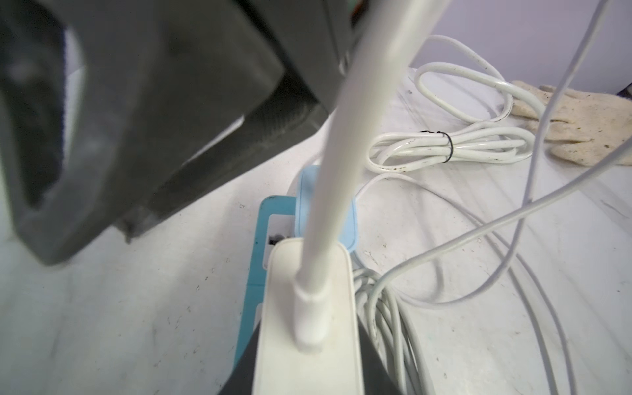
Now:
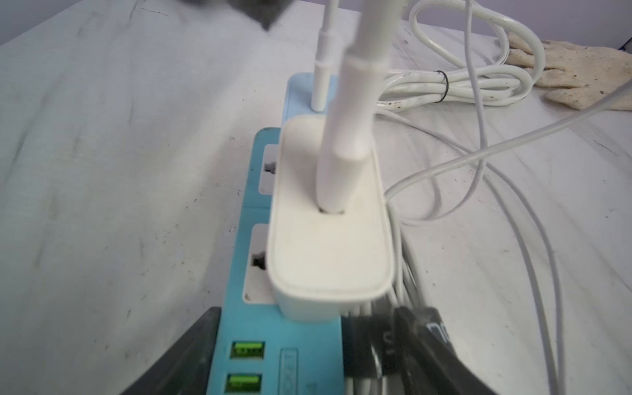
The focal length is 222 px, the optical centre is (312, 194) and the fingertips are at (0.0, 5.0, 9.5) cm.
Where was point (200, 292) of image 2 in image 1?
[212, 385]
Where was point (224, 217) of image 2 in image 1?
[235, 298]
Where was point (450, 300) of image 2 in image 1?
[460, 393]
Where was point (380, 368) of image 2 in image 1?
out of view
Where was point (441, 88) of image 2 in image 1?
[446, 151]
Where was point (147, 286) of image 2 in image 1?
[160, 380]
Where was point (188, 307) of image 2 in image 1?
out of view
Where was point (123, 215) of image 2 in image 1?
[136, 297]
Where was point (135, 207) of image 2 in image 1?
[147, 287]
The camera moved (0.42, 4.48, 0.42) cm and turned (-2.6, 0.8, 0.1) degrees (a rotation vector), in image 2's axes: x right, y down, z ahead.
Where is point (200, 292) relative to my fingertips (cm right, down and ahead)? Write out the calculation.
Same point in image 1: (212, 385)
Lens distortion: small
Without the rotation = (212, 385) rotated by (2.6, -0.8, -0.1) degrees = (212, 369)
Disparity in y = 369 - 292 = 77 px
Pixels from centre = 369 - 194 = 175 px
Depth = (focal length · move down - pixels from centre · move ahead) / disparity = (222 · 4.48 - 175 · 0.42) / 77 = (994.56 - 73.5) / 77 = 921.06 / 77 = 12.0 cm
Right of the camera ≈ -6.0 cm
Down from the camera ≈ 5.0 cm
Offset = (right, down, depth) - fingertips = (-6.0, 5.0, 12.0) - (0.0, 5.0, 9.5) = (-6.0, 0.0, 2.5) cm
Between the fingers? no
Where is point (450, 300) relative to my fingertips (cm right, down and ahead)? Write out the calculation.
Same point in image 1: (460, 393)
Lens distortion: small
Without the rotation = (460, 393) rotated by (2.6, -0.8, -0.1) degrees = (450, 374)
Disparity in y = 374 - 300 = 74 px
Pixels from centre = 374 - 194 = 180 px
Depth = (focal length · move down - pixels from centre · move ahead) / disparity = (222 · 4.48 - 180 · 0.42) / 74 = (994.56 - 75.6) / 74 = 918.96 / 74 = 12.4 cm
Right of the camera ≈ 7.7 cm
Down from the camera ≈ 5.6 cm
Offset = (right, down, depth) - fingertips = (7.7, 5.6, 12.4) - (0.0, 5.0, 9.5) = (7.7, 0.6, 2.9) cm
Between the fingers? no
